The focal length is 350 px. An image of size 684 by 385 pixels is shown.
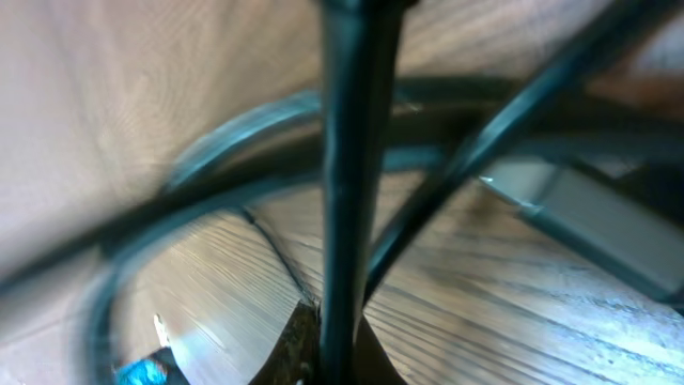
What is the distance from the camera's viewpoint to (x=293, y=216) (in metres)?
0.176

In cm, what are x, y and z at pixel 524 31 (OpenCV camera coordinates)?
(4.1, -3.6, 7.7)

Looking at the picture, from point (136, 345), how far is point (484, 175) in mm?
889

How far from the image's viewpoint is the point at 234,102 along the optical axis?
189mm

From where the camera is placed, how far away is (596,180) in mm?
71

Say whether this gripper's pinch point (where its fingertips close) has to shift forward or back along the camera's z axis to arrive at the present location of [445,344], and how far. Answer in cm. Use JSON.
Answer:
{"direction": "forward", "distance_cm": 2.9}

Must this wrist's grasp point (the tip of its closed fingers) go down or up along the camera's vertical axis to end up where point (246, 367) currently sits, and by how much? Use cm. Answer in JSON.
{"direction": "down", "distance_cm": 13.4}

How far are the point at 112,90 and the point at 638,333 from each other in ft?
1.680

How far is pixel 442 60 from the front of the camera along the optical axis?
93 millimetres

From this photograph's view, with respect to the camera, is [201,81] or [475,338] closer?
[475,338]

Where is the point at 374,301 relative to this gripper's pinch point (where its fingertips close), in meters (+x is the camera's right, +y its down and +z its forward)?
(0.015, 0.012, 0.052)

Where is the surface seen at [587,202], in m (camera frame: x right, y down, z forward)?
(0.052, 0.002, 0.072)

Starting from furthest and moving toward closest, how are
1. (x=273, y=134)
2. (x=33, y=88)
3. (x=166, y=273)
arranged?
1. (x=33, y=88)
2. (x=166, y=273)
3. (x=273, y=134)

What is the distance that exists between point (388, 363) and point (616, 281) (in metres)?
0.057

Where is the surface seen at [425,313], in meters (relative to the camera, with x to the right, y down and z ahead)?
(0.032, 0.045, 0.126)

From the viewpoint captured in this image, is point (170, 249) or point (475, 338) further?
point (170, 249)

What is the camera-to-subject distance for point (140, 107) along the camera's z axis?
34.4cm

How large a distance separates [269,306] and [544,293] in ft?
0.604

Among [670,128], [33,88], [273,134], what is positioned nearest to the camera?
[670,128]

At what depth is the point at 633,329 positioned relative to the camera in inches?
3.06

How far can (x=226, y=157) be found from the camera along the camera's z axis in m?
0.220

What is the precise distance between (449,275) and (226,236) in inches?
7.61

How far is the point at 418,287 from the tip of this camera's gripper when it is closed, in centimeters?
4.1

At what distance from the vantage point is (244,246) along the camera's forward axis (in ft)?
0.785

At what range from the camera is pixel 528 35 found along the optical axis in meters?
0.076

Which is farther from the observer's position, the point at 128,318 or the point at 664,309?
the point at 128,318

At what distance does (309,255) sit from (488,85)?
0.389 feet
